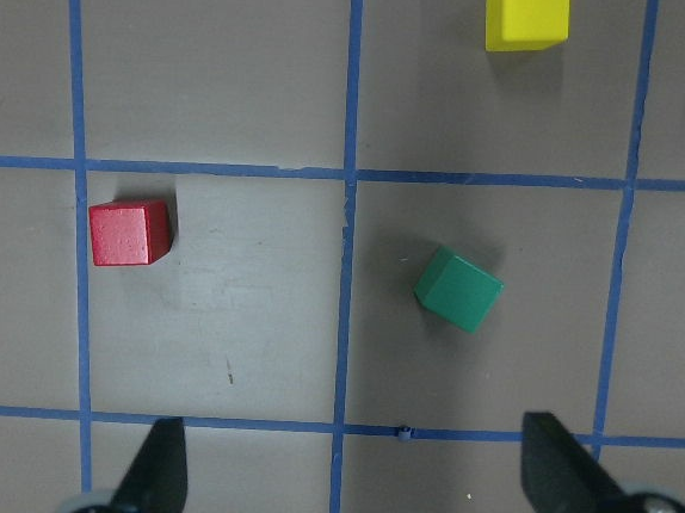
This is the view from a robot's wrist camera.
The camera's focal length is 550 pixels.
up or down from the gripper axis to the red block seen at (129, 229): up
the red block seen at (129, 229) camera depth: 441mm
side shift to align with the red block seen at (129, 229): left by 154mm
